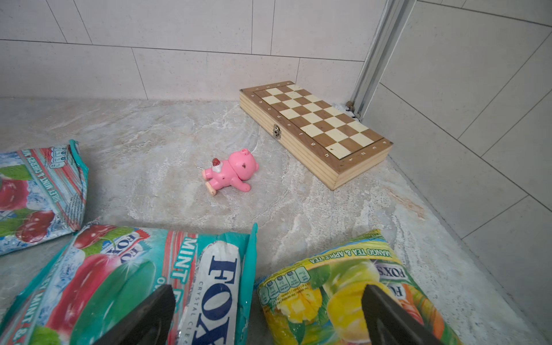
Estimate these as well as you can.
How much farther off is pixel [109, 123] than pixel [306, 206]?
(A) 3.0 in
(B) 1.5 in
A
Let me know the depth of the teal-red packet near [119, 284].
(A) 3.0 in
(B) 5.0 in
B
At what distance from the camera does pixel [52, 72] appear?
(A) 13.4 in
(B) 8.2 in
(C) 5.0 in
A
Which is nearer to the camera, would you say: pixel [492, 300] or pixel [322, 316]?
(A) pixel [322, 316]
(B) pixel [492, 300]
A
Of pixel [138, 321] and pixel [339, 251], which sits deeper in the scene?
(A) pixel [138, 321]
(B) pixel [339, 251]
B
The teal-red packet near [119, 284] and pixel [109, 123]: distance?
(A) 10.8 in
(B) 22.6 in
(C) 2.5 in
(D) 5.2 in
A
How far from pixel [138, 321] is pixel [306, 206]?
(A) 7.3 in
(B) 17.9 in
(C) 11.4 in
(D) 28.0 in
A
